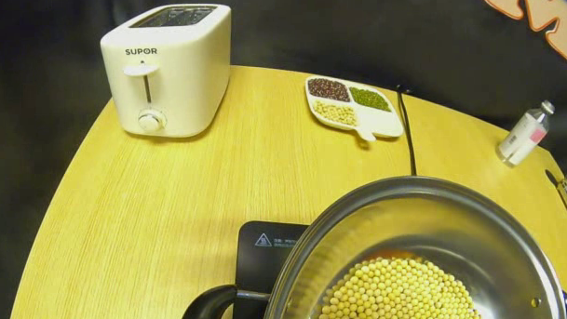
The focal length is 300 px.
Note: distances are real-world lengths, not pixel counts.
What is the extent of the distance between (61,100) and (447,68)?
728 millimetres

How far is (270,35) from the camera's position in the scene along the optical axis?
1.761 ft

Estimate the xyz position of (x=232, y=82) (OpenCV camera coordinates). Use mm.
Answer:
(-85, -161, 517)

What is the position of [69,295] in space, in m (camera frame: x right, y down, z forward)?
(-0.200, 0.135, 0.197)

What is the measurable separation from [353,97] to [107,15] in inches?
18.54

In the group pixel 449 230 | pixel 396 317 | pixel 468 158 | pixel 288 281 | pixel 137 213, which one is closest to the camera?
pixel 288 281

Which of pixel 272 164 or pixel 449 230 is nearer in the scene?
pixel 449 230

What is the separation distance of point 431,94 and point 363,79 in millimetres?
172

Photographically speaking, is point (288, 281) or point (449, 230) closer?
point (288, 281)

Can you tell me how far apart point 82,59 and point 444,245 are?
55.5 centimetres

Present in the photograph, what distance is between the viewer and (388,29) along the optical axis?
50.5 cm

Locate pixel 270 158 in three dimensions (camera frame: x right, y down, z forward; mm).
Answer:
(-16, -2, 382)

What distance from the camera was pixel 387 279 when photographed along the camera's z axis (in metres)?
0.203

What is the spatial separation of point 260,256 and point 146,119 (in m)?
0.227

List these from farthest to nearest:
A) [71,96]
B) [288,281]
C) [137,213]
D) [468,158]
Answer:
1. [468,158]
2. [71,96]
3. [137,213]
4. [288,281]

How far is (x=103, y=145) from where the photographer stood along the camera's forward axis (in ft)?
1.155

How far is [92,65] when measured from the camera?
414 mm

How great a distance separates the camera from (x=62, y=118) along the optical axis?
0.354 m

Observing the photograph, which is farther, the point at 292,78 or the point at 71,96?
the point at 292,78

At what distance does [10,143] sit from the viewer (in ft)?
0.820

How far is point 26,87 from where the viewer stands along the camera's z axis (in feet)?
0.891

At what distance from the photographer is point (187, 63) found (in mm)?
292

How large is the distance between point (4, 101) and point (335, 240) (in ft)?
1.281
